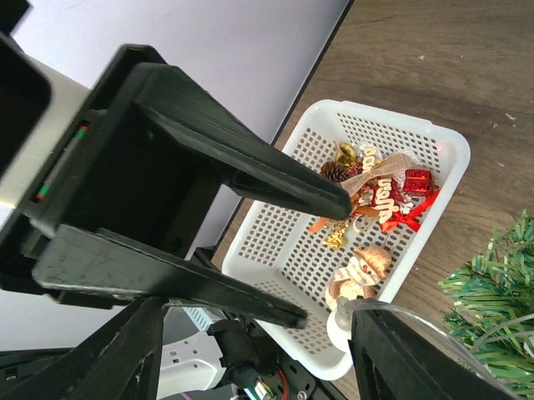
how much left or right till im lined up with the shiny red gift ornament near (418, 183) 210 mm to the right.
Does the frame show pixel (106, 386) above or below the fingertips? Below.
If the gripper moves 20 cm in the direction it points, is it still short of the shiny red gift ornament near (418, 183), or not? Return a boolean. True
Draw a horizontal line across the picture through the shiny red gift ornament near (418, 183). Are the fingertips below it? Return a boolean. True.
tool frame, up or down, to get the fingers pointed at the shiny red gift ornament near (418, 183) Down.
